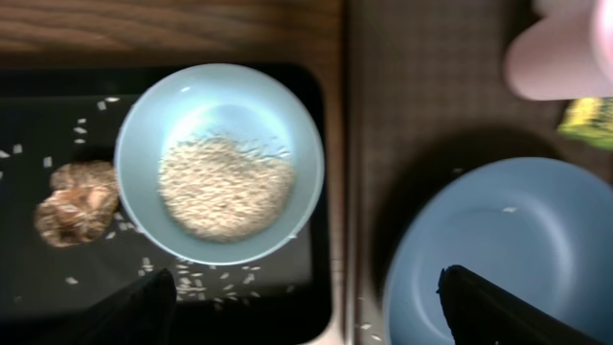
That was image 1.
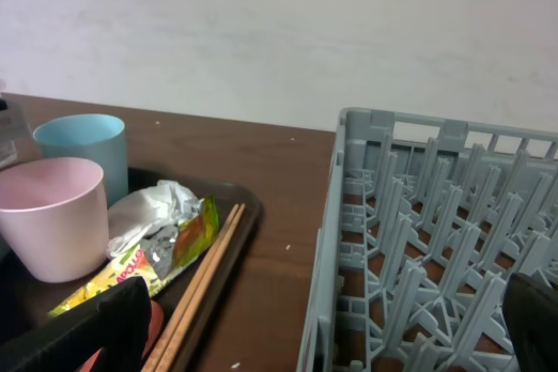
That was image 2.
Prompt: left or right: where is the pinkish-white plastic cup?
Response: left

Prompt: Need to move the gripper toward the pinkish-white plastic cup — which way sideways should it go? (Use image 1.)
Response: right

